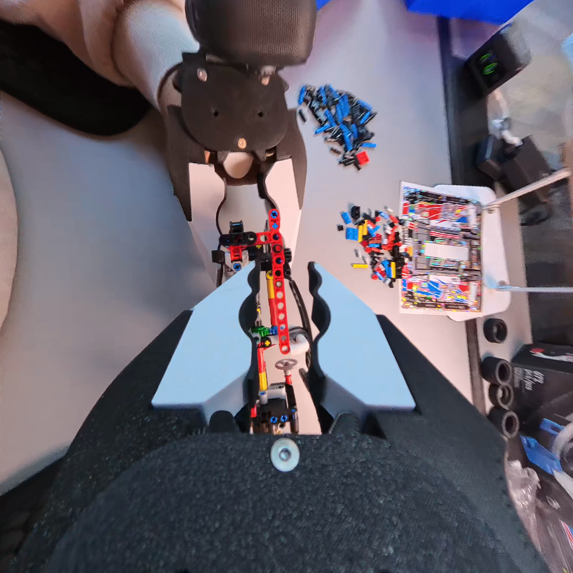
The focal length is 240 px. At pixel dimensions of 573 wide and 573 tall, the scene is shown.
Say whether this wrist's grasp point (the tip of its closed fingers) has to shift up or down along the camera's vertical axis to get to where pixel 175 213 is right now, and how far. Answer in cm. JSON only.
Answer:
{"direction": "up", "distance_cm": 6.6}

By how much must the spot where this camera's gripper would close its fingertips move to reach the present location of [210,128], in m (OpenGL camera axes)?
(-0.051, 0.091, -0.008)

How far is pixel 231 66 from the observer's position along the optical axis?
0.500ft

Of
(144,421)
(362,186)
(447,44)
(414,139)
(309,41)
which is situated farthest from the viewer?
(447,44)

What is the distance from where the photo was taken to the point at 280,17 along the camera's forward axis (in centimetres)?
8.9

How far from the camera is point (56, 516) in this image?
4.4cm

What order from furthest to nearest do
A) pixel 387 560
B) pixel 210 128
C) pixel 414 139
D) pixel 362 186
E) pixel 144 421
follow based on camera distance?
pixel 414 139 → pixel 362 186 → pixel 210 128 → pixel 144 421 → pixel 387 560

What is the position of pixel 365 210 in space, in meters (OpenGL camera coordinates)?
(0.114, 0.110, -0.349)

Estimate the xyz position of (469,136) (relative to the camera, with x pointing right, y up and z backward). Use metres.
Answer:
(0.332, 0.272, -0.435)

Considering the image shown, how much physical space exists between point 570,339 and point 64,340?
2659 millimetres

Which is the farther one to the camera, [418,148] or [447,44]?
[447,44]

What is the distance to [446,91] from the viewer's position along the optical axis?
0.423 meters

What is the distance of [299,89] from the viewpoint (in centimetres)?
32.5

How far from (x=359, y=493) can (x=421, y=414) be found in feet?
0.089

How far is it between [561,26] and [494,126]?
9.609 ft

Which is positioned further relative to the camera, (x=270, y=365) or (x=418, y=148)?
(x=418, y=148)

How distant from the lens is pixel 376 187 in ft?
1.175

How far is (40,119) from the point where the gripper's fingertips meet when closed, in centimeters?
28.5

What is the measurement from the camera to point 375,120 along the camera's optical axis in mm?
365

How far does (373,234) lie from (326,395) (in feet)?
1.027

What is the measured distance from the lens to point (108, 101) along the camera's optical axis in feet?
0.770

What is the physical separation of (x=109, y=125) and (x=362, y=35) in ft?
1.276

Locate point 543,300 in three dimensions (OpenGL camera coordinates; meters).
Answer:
(1.791, -0.101, -1.675)

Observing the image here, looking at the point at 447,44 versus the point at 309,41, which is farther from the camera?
the point at 447,44

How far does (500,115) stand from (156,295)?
0.688 meters

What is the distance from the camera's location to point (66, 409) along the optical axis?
0.220m

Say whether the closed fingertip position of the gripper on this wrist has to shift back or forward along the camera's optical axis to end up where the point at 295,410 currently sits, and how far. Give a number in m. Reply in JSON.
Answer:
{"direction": "forward", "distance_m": 0.036}
